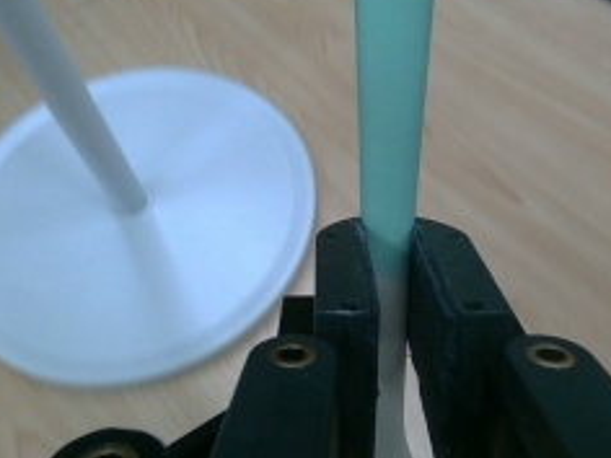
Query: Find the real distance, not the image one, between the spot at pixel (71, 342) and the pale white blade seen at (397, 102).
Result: 0.252 m or so.
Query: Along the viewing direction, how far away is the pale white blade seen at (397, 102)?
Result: Around 0.081 m.
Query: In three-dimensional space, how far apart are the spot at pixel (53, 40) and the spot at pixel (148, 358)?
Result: Around 0.148 m, point to point.
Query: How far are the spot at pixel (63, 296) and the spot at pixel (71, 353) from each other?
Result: It comes to 0.032 m.
